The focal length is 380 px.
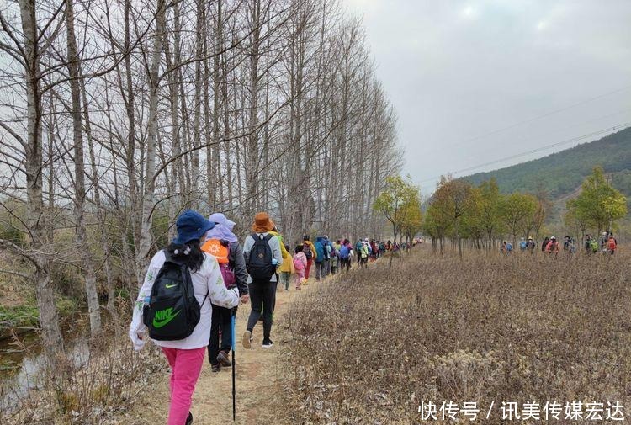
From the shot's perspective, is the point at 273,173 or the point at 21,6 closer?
the point at 21,6

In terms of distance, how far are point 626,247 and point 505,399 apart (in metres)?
24.9

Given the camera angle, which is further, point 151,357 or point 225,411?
point 151,357

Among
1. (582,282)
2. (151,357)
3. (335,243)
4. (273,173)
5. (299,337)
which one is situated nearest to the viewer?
(151,357)

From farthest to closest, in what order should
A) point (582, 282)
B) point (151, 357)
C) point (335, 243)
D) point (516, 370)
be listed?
point (335, 243) → point (582, 282) → point (151, 357) → point (516, 370)

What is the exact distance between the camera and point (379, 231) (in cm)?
4250

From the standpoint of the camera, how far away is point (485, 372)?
13.0 ft

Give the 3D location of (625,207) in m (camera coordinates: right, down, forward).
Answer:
(18.93, -0.31, 23.28)

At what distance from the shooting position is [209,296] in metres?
2.75

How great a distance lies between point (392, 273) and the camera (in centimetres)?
1211

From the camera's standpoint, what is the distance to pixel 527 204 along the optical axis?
28.8 metres

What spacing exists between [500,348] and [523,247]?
23722 mm

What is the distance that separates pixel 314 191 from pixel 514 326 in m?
13.2

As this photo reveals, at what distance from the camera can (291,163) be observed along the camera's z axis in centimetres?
1341

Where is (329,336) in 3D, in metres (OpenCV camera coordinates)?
(0.20, 1.83, 5.63)

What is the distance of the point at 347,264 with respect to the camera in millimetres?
16797

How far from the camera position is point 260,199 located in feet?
39.6

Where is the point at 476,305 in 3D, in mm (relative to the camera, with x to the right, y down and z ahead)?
(2896, 1679, 6855)

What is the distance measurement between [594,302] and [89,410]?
7.87m

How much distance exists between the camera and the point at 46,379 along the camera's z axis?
146 inches

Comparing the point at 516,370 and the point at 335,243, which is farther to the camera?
the point at 335,243

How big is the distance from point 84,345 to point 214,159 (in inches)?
200

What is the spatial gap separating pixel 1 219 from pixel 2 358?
6.59m
